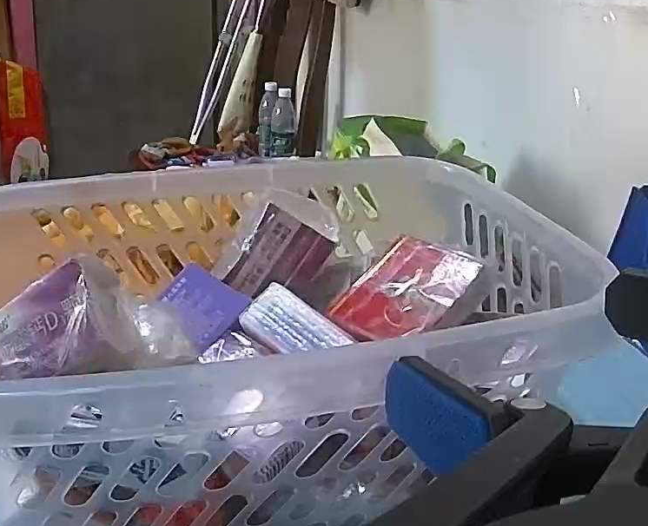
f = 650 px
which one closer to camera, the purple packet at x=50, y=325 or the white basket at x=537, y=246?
The purple packet
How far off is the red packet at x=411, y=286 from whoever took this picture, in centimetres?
27.8 cm
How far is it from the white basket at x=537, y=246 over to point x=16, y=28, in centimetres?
252.1 cm
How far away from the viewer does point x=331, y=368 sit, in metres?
0.188 m
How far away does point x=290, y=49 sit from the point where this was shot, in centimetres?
169.2 cm
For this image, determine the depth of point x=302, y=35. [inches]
64.0 in
